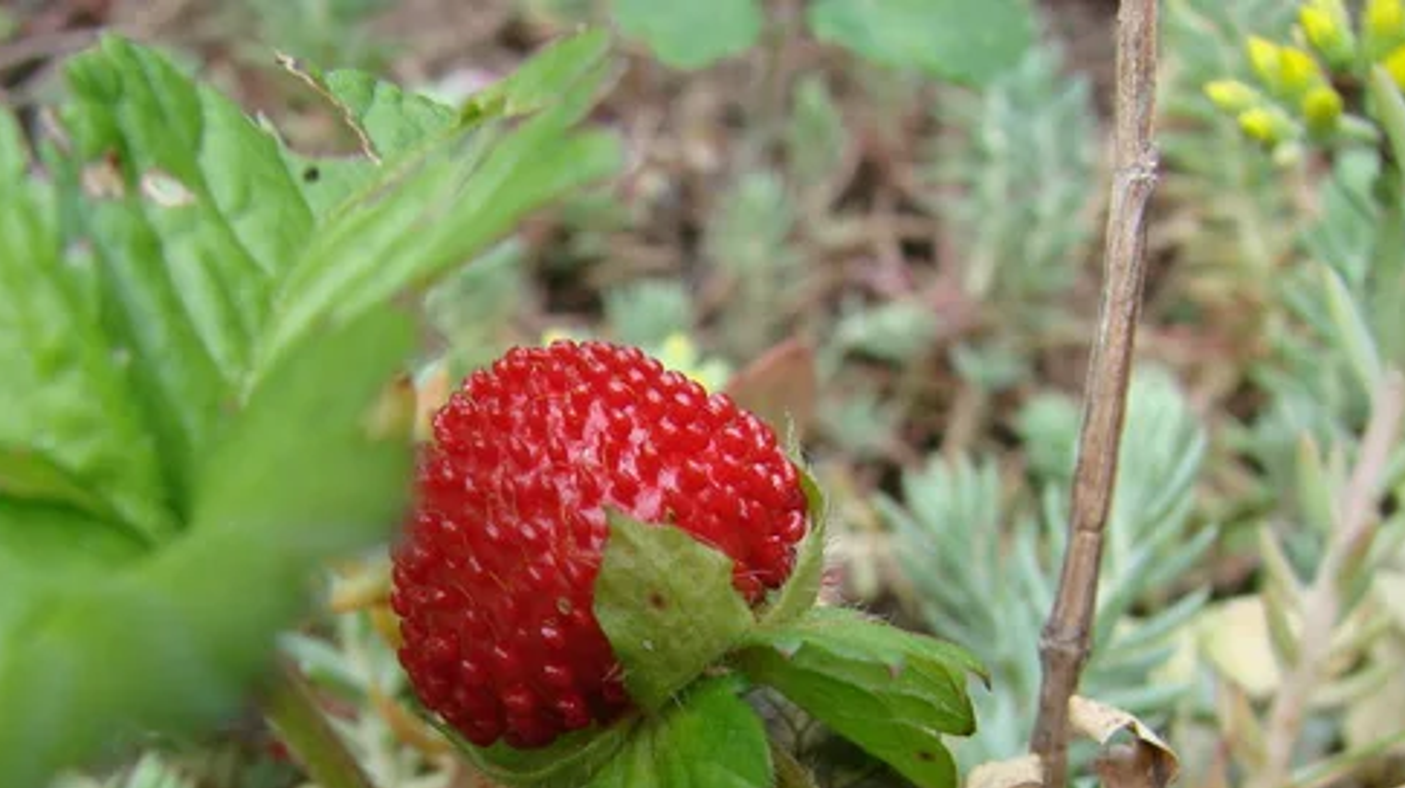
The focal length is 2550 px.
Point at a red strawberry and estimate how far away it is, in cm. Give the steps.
Pixel: (557, 528)
Edges: (415, 690), (702, 389)
Size in the image = sqrt((702 - 415)^2 + (690 - 389)^2) = 416 px
Real size: about 1.4 cm
Depth = focal length * real size / size in the image = 2550 * 1.4 / 416 = 8.6 cm
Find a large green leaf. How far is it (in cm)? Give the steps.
Pixel: (181, 230)
Edges: (146, 50), (181, 508)
Size in the image = sqrt((181 - 146)^2 + (508 - 50)^2) = 459 px
Real size: about 1.4 cm
Depth = focal length * real size / size in the image = 2550 * 1.4 / 459 = 7.8 cm
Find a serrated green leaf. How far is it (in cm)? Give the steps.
Pixel: (441, 210)
Edges: (265, 343), (604, 65)
Size in the image = sqrt((604 - 265)^2 + (343 - 65)^2) = 438 px
Real size: about 1.2 cm
Depth = focal length * real size / size in the image = 2550 * 1.2 / 438 = 7.0 cm
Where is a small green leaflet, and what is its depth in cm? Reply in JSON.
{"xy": [873, 688], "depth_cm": 8.1}
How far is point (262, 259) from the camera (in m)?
0.08
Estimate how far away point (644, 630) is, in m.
0.08
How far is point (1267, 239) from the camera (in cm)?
15.7
